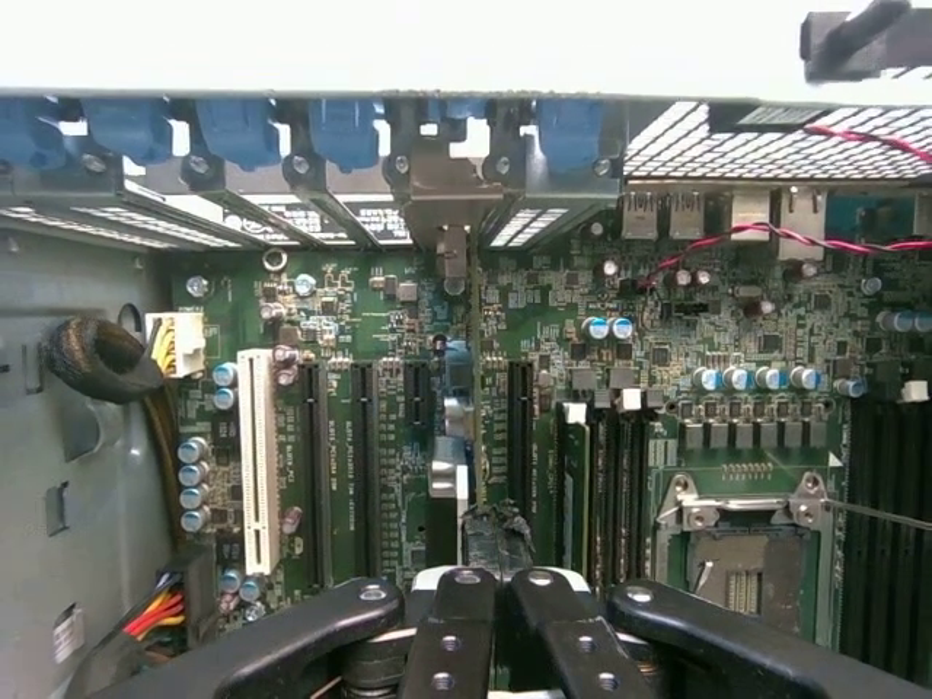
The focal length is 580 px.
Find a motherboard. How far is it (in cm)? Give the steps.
Location: (658, 425)
Edges: (180, 415), (849, 433)
Apparent span = sqrt((849 - 180)^2 + (433 - 415)^2) = 669 px
Physical span ≈ 27.2 cm
Distance = focal length * physical span / apparent span = 580 * 27.2 / 669 = 23.6 cm
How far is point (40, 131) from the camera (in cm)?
10.3
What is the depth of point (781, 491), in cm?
23.6
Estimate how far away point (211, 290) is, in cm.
22.1
